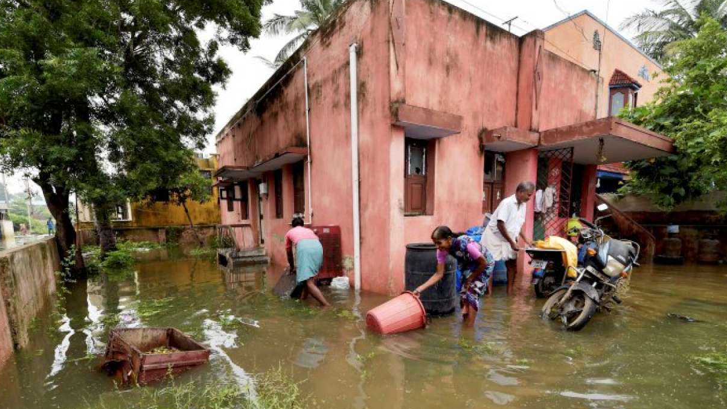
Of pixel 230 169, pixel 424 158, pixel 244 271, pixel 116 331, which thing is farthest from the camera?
pixel 230 169

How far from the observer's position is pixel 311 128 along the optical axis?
26.0 ft

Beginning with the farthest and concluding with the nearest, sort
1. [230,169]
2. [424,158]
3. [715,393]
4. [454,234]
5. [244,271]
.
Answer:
[230,169] → [244,271] → [424,158] → [454,234] → [715,393]

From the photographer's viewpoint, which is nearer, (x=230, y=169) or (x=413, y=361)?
(x=413, y=361)

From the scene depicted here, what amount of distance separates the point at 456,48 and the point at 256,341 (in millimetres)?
6404

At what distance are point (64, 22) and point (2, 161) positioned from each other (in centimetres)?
312

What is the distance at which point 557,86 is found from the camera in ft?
27.2

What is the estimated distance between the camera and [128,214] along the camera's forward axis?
61.7 ft

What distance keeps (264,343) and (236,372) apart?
2.45 ft

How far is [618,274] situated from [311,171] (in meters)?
6.20

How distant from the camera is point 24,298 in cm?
451

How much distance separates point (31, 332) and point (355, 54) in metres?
6.76

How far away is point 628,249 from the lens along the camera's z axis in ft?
14.6

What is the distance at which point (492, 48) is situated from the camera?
711cm

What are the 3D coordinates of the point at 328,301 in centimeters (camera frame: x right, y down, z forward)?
(-63, 175, 576)

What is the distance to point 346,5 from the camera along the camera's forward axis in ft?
21.3

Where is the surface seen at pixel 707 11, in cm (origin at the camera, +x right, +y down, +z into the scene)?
(1712, -960, 1598)

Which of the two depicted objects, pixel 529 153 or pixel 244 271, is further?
pixel 244 271

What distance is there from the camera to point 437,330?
4.26m

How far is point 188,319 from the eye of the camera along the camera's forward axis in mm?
5145

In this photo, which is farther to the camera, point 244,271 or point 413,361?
point 244,271

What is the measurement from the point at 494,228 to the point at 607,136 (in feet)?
11.2

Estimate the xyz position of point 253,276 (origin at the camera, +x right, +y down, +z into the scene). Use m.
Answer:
(-2.94, 1.92, 8.52)
